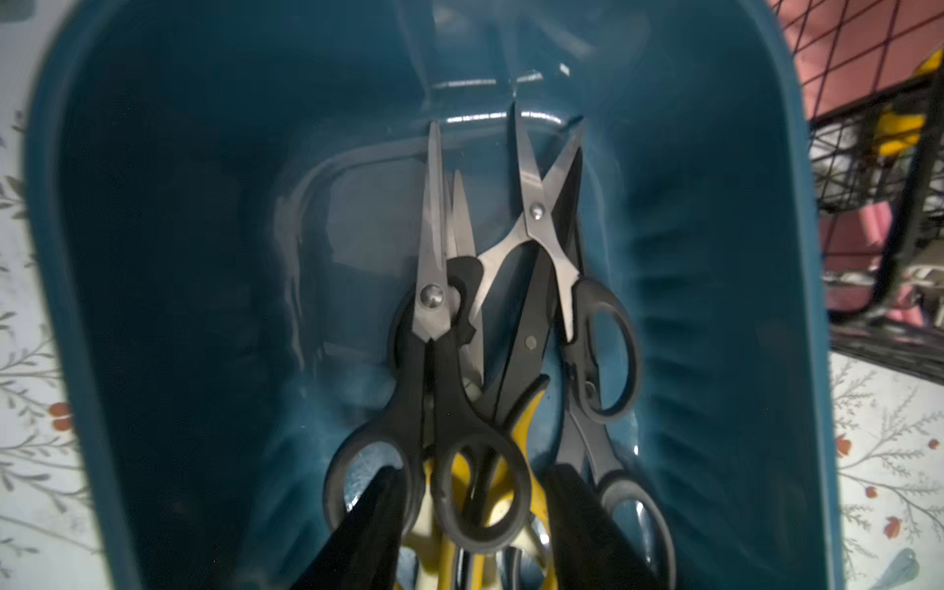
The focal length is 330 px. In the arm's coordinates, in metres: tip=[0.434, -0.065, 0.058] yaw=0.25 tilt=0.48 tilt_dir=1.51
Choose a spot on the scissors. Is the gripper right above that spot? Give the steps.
Scissors: at (430, 371)
Where the gripper would land: (464, 454)
Error right in the picture ~ -0.011 m
Error up in the picture ~ 0.026 m
Picture right, in the arm's axes = (cos(yaw), sin(yaw)) = (cos(0.25), sin(0.25)) = (0.969, 0.247)
Picture up, in the arm's axes = (-sin(yaw), cos(yaw)) = (-0.247, 0.969)
Move = error right * picture right + error up * picture up = -0.011 * (0.969, 0.247) + 0.026 * (-0.247, 0.969) = (-0.017, 0.022) m
Goal = tip + move = (0.434, -0.065) + (-0.017, 0.022) = (0.417, -0.043) m
Distance to move = sqrt((-0.017)**2 + 0.022**2) = 0.028 m
Lined up (within 0.02 m)? 0.028 >= 0.02, so no
